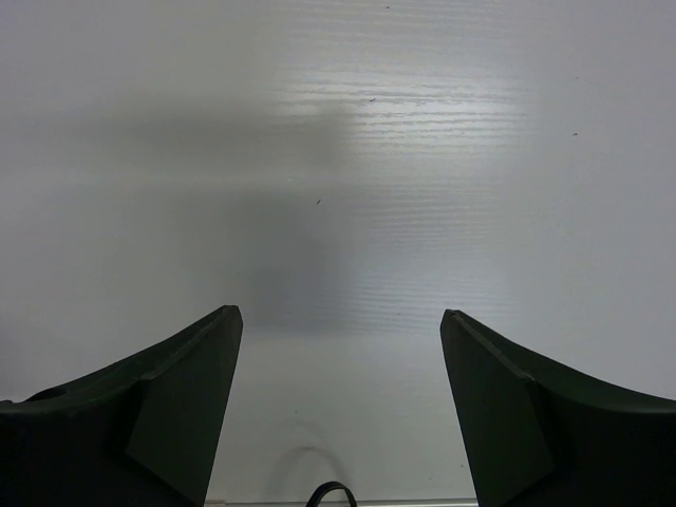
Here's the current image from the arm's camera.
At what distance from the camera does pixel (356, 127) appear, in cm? 24.2 centimetres.
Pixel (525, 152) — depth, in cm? 24.8 centimetres.
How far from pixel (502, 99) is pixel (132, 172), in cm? 22.1 centimetres.
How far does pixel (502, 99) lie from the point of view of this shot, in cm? 23.9 centimetres.
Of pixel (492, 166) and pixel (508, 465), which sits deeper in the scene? Pixel (492, 166).
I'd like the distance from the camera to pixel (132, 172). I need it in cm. 24.6 centimetres.
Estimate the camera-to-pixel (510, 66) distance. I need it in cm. 23.4 centimetres.
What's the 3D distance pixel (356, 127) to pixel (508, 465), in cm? 19.7 centimetres.
